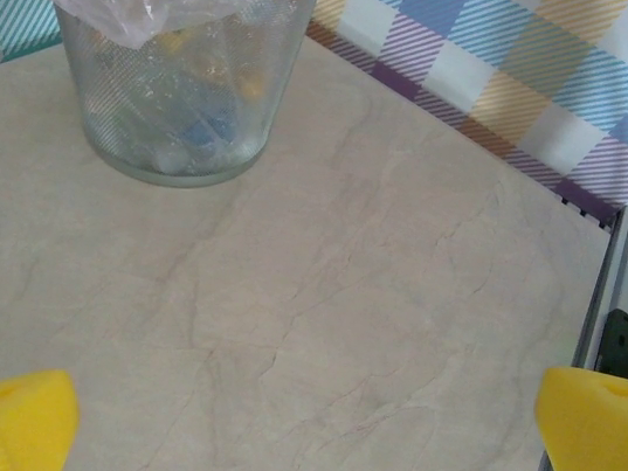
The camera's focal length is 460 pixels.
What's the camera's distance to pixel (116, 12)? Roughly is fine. 0.28 m
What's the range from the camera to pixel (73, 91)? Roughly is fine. 0.52 m
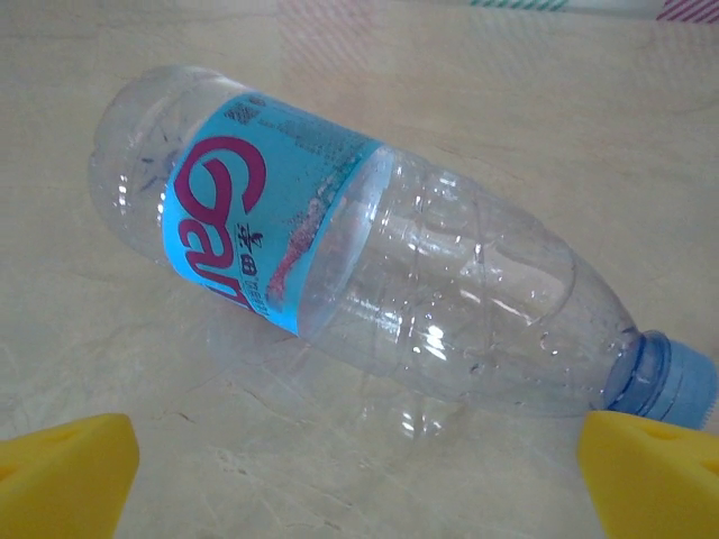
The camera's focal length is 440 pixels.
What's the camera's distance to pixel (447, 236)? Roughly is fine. 0.13 m
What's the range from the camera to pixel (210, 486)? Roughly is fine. 0.13 m
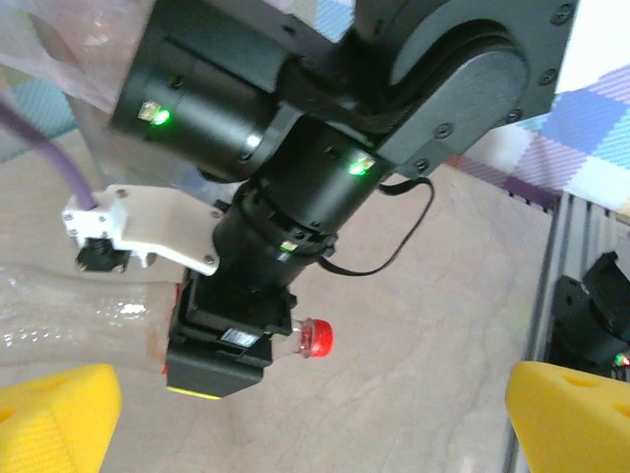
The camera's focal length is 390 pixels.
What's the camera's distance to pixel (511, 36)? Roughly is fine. 0.13 m
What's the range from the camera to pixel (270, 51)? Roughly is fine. 0.14 m
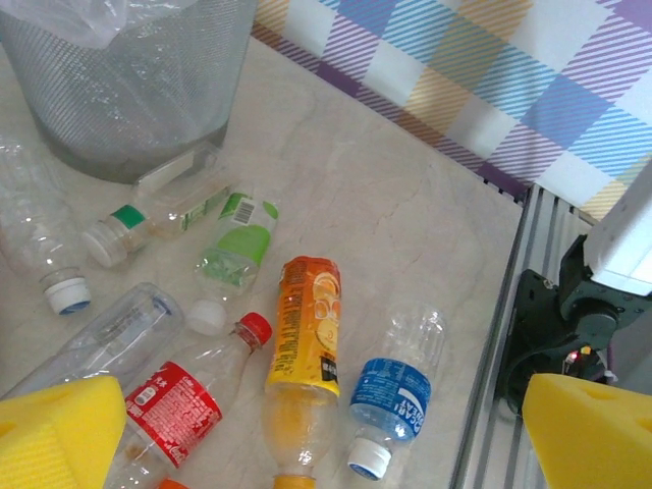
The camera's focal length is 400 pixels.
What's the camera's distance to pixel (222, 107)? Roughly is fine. 0.45 m
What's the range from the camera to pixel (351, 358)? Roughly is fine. 0.40 m
